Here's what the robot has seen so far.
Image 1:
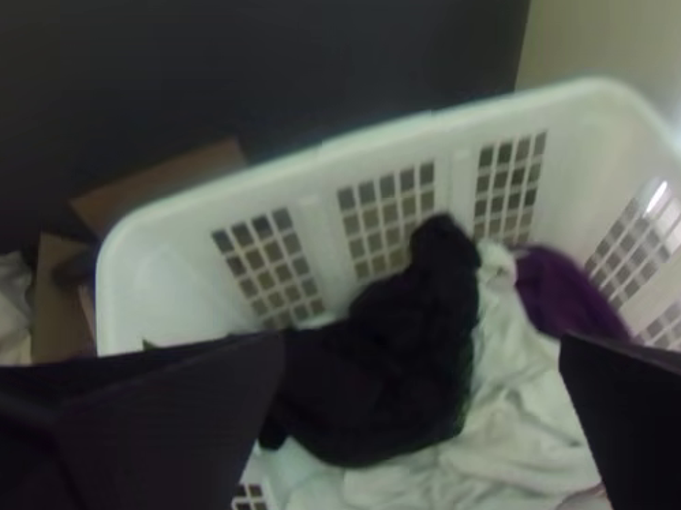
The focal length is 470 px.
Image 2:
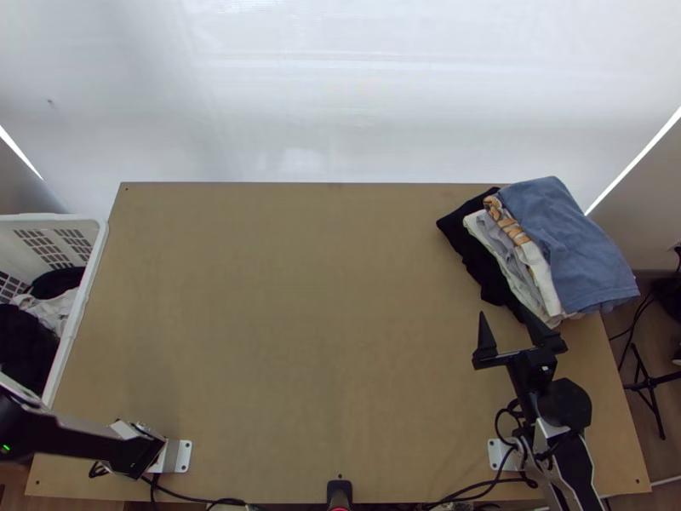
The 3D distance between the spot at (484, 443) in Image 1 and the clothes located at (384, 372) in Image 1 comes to 12 centimeters.
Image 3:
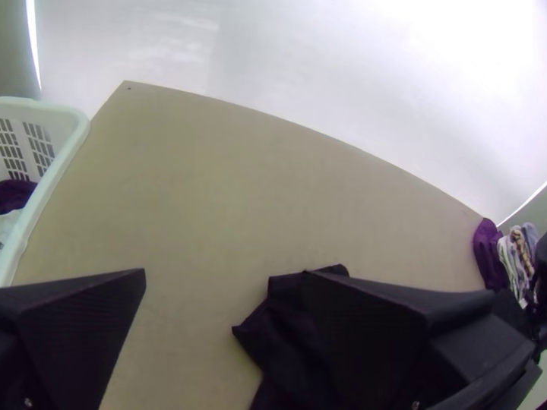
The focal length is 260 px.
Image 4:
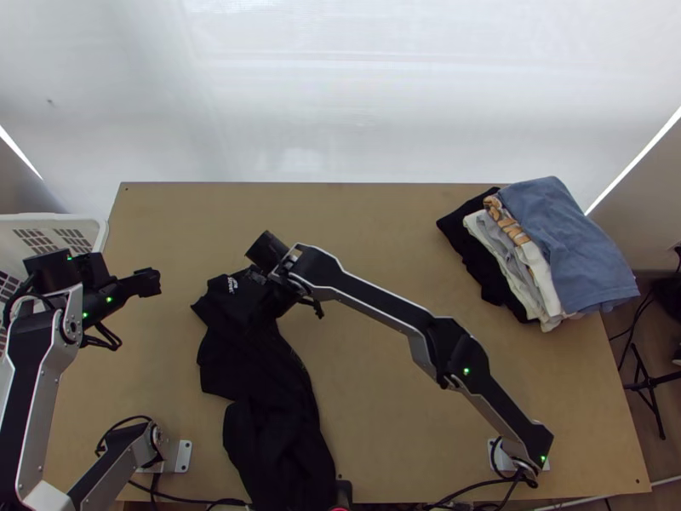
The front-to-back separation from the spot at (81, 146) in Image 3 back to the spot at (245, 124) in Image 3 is 14 centimeters.
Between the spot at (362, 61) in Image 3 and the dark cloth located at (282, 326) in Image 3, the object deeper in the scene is the spot at (362, 61) in Image 3.
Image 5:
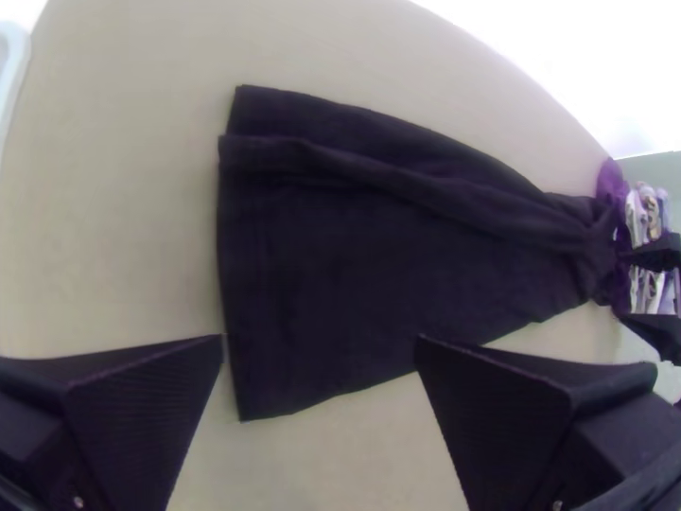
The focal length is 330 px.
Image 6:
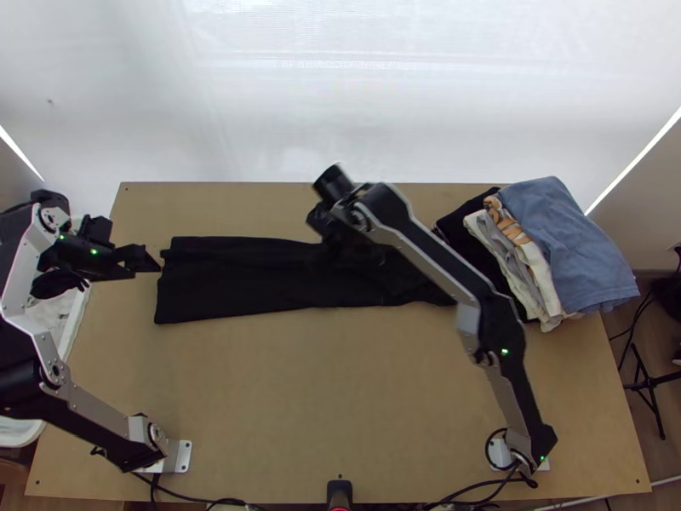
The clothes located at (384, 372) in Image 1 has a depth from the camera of 44 centimeters.
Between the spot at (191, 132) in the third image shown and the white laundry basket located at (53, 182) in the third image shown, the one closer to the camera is the white laundry basket located at (53, 182) in the third image shown.
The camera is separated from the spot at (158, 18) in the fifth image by 17 centimeters.
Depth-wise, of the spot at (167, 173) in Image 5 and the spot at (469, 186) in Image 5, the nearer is the spot at (167, 173) in Image 5.
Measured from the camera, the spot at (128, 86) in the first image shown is 91 centimeters away.
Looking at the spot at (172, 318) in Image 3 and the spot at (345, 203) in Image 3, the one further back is the spot at (345, 203) in Image 3.
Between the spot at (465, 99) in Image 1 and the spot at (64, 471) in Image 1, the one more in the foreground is the spot at (64, 471) in Image 1.
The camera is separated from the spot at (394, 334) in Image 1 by 46 centimeters.
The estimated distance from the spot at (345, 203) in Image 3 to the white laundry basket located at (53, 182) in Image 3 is 43 centimeters.
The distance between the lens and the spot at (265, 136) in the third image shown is 43 centimeters.
